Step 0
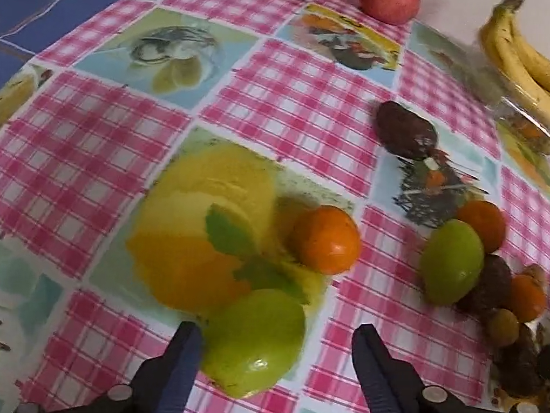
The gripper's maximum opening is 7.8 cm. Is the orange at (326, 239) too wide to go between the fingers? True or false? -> false
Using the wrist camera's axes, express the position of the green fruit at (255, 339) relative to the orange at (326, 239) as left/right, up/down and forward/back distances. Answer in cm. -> left 3.2 cm / down 3.9 cm / back 3.2 cm
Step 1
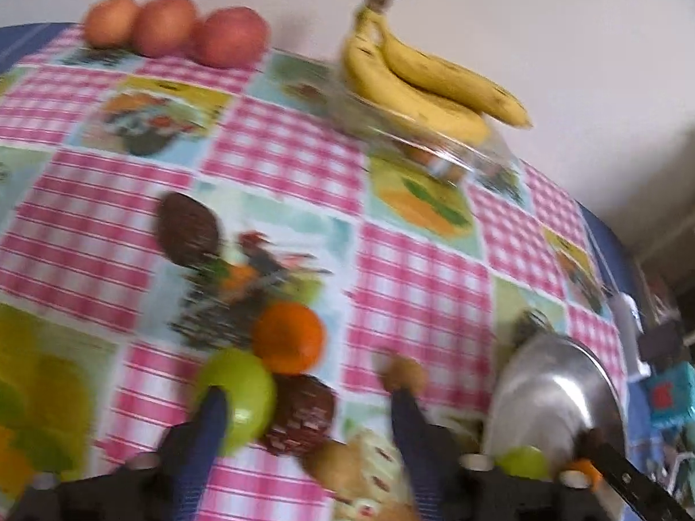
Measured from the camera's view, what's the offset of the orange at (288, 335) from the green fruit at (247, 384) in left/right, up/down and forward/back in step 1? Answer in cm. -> right 1.8 cm / up 2.0 cm / forward 1.9 cm
